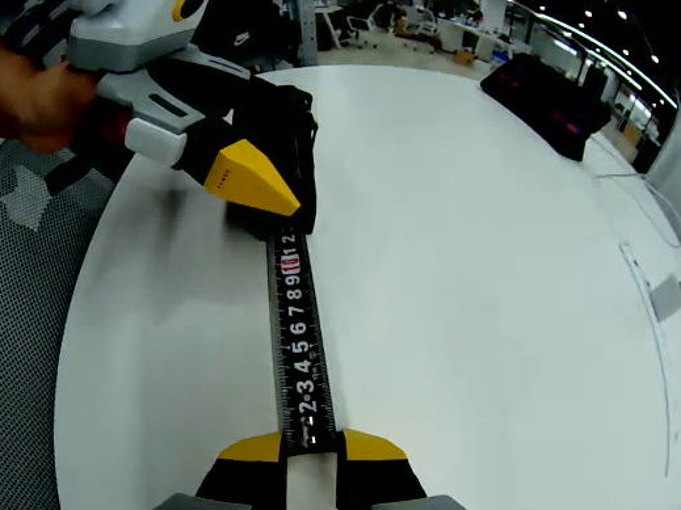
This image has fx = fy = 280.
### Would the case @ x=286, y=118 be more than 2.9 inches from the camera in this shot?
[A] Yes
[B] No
[A] Yes

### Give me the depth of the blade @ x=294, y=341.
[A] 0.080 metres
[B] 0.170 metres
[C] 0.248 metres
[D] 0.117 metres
[D] 0.117 metres

